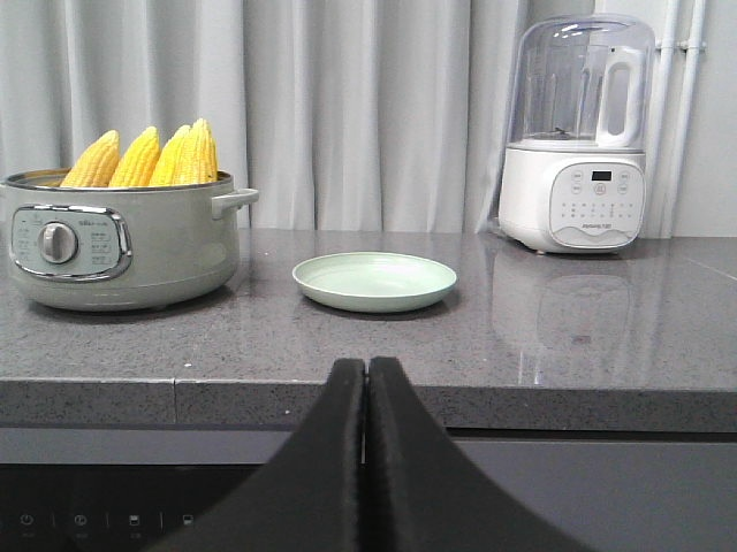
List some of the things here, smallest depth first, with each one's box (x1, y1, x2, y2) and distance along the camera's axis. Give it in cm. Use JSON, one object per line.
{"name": "gray electric pot", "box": [0, 170, 259, 310], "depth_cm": 56.8}
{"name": "yellow corn cob", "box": [173, 118, 218, 185], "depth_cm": 68.5}
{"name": "yellow corn cob", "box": [61, 130, 120, 187], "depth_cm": 70.2}
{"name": "yellow corn cob", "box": [149, 124, 190, 186], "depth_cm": 70.7}
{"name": "yellow corn cob", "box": [109, 126, 160, 187], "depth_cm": 72.3}
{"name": "green plate", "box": [292, 252, 457, 313], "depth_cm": 72.3}
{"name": "white blender", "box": [499, 14, 654, 253], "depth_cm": 86.5}
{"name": "white curtain", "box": [0, 0, 527, 232], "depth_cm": 104.8}

